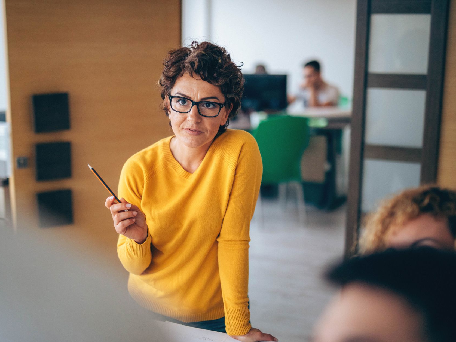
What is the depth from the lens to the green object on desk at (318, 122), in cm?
548.0
